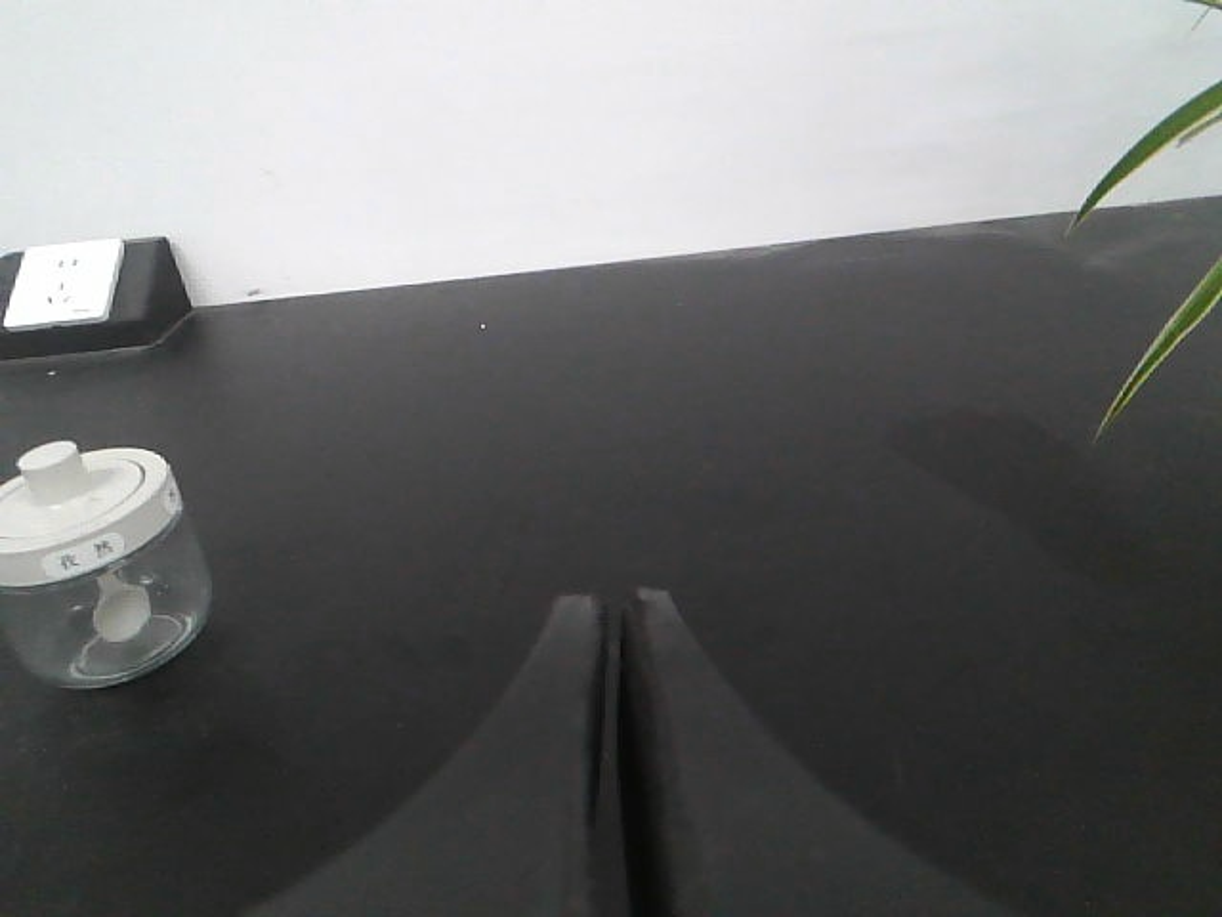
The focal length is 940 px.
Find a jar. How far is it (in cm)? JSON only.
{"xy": [104, 572], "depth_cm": 37.4}
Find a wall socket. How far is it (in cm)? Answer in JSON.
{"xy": [65, 281], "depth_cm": 80.3}
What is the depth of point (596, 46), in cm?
77.5
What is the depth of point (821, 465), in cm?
50.9
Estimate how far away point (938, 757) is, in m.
0.326
